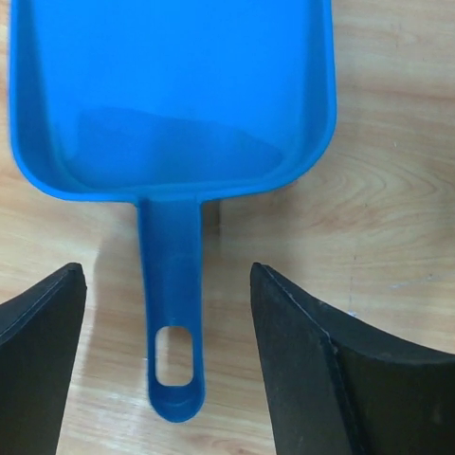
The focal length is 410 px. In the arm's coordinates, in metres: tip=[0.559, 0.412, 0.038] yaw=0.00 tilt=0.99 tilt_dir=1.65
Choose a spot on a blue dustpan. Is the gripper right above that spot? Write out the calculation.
Blue dustpan: pixel (173, 104)
Where the gripper would land: (152, 274)
Error right in the image ~ 0.008 m
Error up in the image ~ 0.068 m
Image right, in the arm's axes = (cos(yaw), sin(yaw)) = (cos(0.00), sin(0.00)) = (1.000, 0.000)
Image up, in the arm's axes = (-sin(yaw), cos(yaw)) = (0.000, 1.000)
Move = error right * image right + error up * image up = 0.008 * (1.000, 0.000) + 0.068 * (0.000, 1.000) = (0.008, 0.068) m
New position = tip + move = (0.559, 0.412) + (0.008, 0.068) = (0.567, 0.480) m
Distance to move = sqrt(0.008**2 + 0.068**2) = 0.068 m
Lined up (within 0.02 m)? 0.068 >= 0.02, so no
